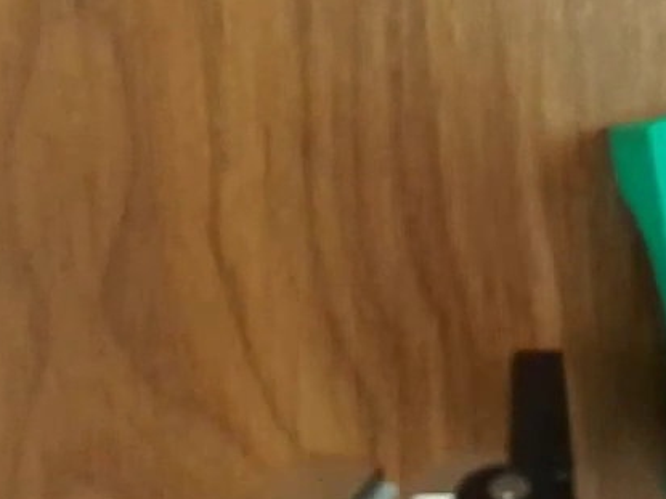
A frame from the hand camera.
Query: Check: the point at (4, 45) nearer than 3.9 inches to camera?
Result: No.
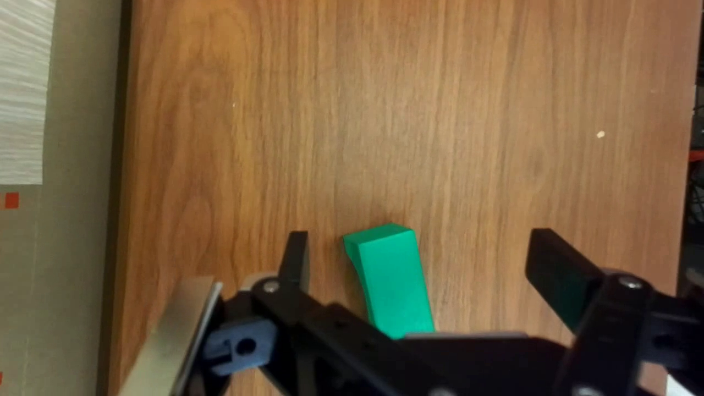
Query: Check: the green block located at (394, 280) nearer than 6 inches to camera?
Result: No.
